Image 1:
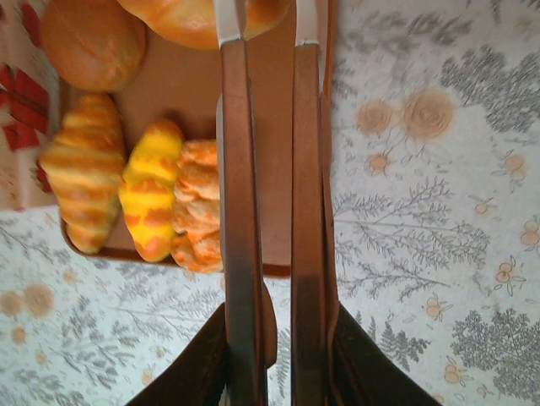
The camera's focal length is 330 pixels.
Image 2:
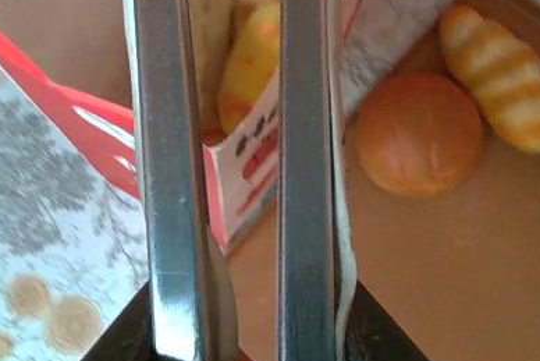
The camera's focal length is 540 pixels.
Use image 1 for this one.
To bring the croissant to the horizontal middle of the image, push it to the right.
